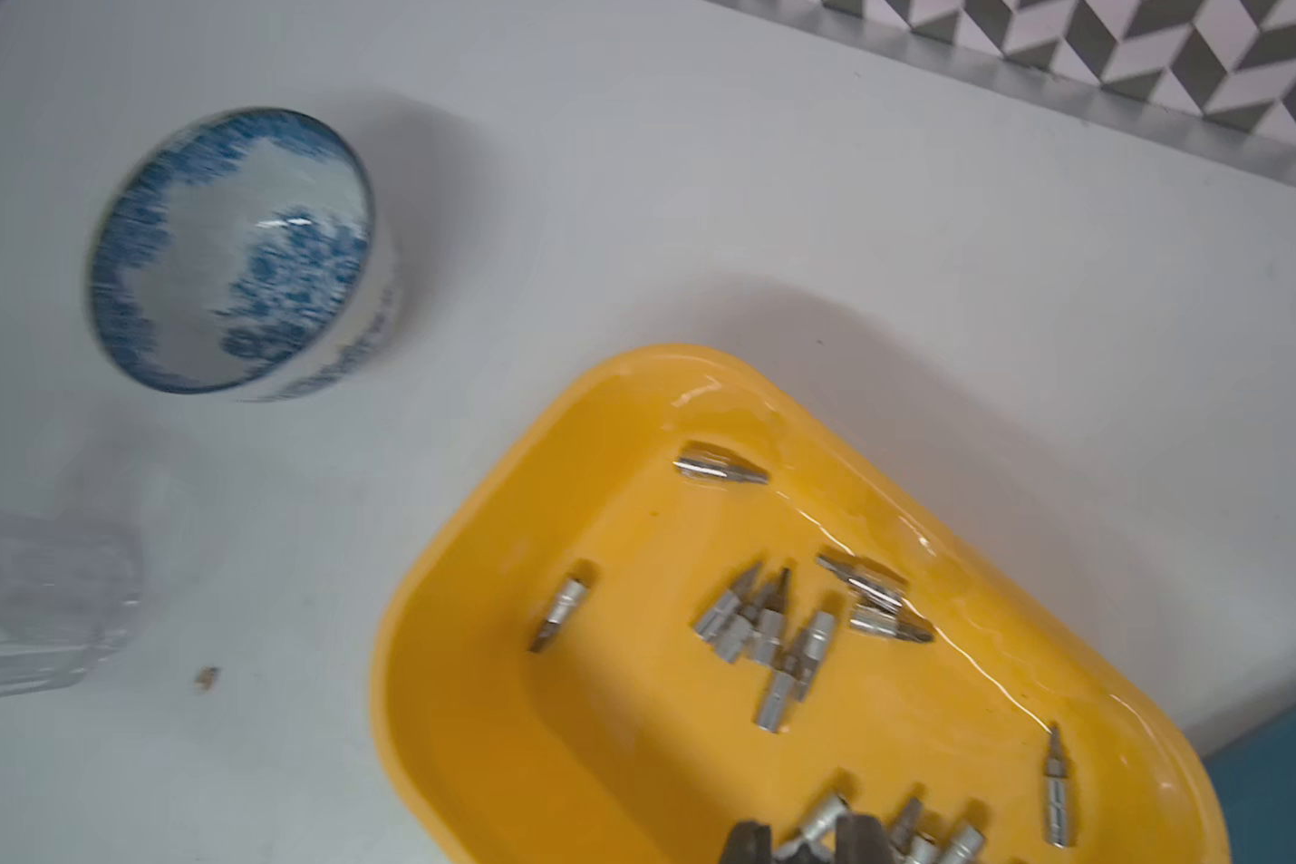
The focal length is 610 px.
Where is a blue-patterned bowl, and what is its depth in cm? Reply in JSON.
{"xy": [241, 267], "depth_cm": 27.8}
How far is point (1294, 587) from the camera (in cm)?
23.8
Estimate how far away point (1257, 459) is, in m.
0.250
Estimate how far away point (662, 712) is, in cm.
24.1
